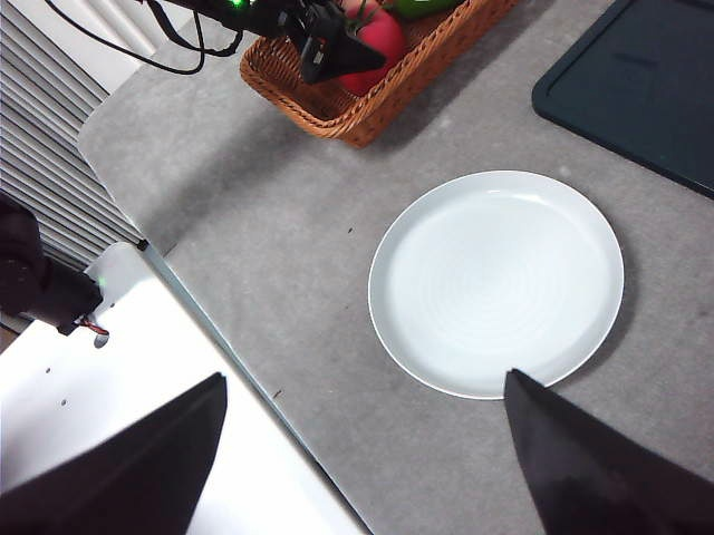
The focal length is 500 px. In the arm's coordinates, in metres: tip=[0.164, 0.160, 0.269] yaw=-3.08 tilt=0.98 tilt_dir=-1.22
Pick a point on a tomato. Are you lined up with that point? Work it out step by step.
Tomato: pixel (379, 46)
Where the gripper would land if it went straight down: (519, 504)
Offset right in the image ≈ -0.053 m
Offset up in the image ≈ 0.367 m
Image right, in the arm's axes = (cos(yaw), sin(yaw)) = (cos(-3.08), sin(-3.08)) = (-0.998, -0.062)
Image up, in the arm's axes = (-sin(yaw), cos(yaw)) = (0.062, -0.998)
Move = offset right × image right + offset up × image up = -0.053 × (-0.998, -0.062) + 0.367 × (0.062, -0.998) = (0.076, -0.363) m
Goal = tip + move = (0.164, 0.160) + (0.076, -0.363) = (0.240, -0.203) m
Distance to move = √(0.076² + (-0.363)²) = 0.371 m
Lined up (within 0.02 m)? 0.371 ≥ 0.02, so no
